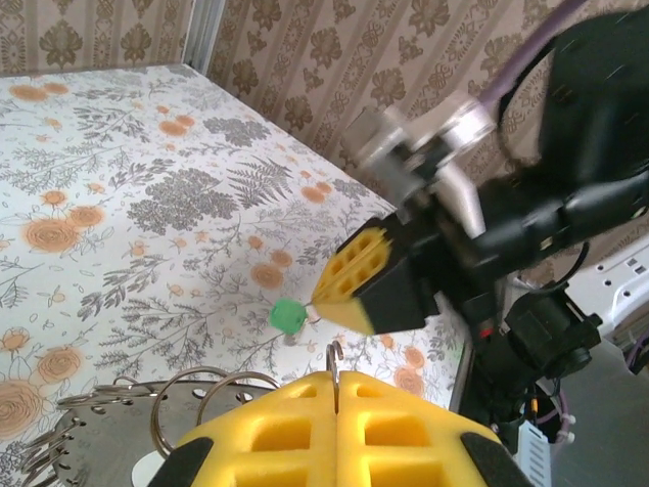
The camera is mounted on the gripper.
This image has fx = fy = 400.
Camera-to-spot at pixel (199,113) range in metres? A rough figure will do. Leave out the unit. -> 0.69
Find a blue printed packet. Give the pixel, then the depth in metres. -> Can't see any blue printed packet.
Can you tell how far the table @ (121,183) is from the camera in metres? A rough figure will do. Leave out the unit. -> 0.48
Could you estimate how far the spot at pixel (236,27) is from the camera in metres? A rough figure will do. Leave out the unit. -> 0.80
